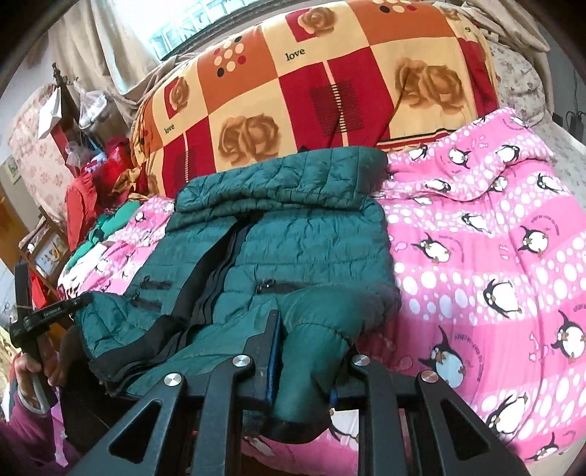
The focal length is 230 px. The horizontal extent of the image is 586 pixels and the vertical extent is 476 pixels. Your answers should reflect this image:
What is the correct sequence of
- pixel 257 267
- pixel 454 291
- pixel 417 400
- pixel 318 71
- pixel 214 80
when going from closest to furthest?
pixel 417 400 → pixel 454 291 → pixel 257 267 → pixel 318 71 → pixel 214 80

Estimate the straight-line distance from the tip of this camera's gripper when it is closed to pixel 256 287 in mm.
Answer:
137

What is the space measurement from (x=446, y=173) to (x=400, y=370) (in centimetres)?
37.7

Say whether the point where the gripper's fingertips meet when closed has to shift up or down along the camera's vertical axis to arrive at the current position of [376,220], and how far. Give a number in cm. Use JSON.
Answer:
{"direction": "up", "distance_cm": 8.7}

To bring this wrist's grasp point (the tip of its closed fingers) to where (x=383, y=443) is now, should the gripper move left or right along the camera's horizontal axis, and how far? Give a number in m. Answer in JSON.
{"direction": "right", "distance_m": 0.022}

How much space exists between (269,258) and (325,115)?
40.6cm

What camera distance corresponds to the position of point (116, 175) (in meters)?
0.678

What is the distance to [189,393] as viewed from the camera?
63 mm

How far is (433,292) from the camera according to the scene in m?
0.208

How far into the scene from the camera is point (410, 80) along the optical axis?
0.366 metres

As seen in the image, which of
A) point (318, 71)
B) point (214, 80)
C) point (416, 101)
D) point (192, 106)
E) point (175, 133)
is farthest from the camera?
point (175, 133)

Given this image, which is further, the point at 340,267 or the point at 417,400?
the point at 340,267

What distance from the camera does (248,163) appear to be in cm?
57.6

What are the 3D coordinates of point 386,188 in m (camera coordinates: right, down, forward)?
(0.169, -0.131, 0.383)

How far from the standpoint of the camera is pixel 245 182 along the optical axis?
1.230ft

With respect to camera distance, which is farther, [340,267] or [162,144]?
[162,144]

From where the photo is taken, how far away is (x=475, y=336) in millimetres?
165

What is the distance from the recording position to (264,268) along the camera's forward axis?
0.275m

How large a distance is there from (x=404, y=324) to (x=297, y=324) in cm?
14.4

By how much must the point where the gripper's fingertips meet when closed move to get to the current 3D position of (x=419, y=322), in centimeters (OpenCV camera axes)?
(12.2, 2.6, 6.4)

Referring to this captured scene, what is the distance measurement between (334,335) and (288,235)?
0.753 feet

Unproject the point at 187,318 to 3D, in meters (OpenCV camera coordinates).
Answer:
(-0.138, 0.076, 0.261)

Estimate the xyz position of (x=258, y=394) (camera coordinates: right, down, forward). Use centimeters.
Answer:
(-1.2, 4.5, 6.5)

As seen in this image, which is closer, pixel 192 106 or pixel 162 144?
pixel 192 106

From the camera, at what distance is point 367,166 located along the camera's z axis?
35.0 cm

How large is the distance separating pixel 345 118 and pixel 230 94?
0.350m
